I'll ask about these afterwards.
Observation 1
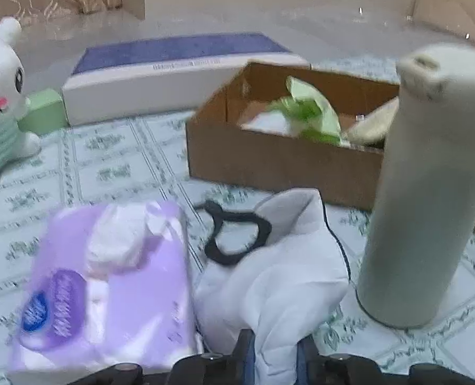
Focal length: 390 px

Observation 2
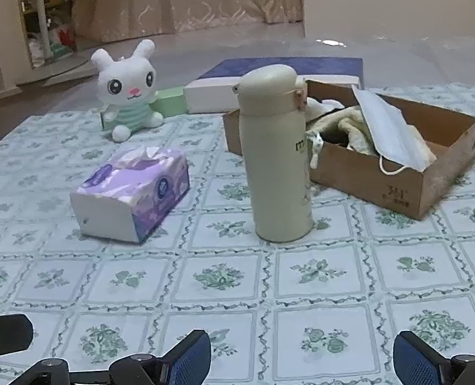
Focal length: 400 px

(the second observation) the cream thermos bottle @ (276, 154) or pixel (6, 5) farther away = Pixel (6, 5).
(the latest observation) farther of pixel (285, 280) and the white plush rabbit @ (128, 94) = The white plush rabbit @ (128, 94).
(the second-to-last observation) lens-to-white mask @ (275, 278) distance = 15.4 cm.
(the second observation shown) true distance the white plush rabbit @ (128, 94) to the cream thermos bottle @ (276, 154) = 45.0 cm.
